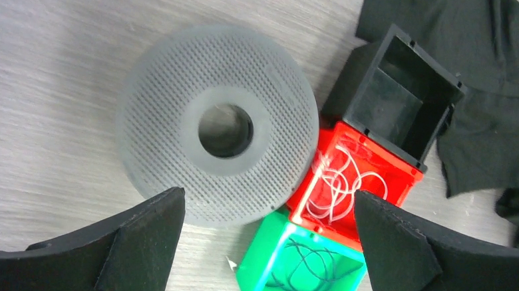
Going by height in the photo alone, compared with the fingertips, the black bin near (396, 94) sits higher.
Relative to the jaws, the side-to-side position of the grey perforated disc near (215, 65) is 5.1 centimetres left.
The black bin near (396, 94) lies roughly 33.9 centimetres from the fingertips.
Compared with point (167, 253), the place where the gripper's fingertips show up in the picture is higher.
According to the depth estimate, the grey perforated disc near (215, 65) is 26.8 centimetres from the camera.
